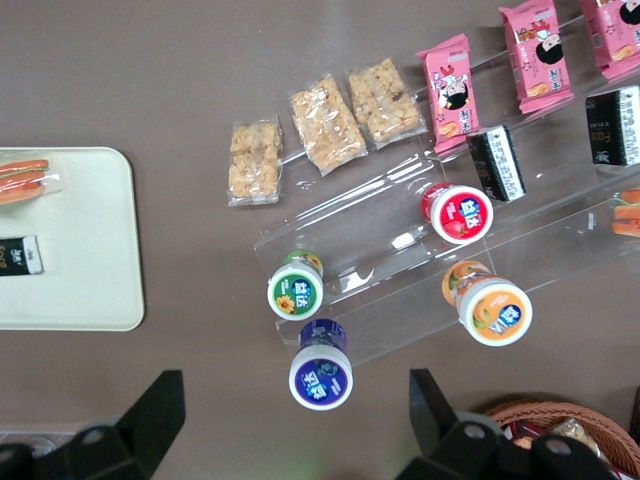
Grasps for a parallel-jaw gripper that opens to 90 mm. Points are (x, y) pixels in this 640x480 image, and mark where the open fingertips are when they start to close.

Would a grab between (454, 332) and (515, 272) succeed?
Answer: Yes

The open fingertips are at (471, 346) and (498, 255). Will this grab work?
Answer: Yes

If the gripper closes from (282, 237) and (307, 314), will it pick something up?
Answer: No

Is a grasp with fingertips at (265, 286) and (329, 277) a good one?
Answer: Yes

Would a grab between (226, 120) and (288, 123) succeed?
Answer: No

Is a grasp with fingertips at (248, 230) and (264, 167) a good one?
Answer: No

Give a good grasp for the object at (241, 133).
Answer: [[224, 163], [290, 161]]

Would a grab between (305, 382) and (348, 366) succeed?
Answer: No

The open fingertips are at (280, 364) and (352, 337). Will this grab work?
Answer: Yes

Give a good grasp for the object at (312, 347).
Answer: [[281, 360], [361, 367]]

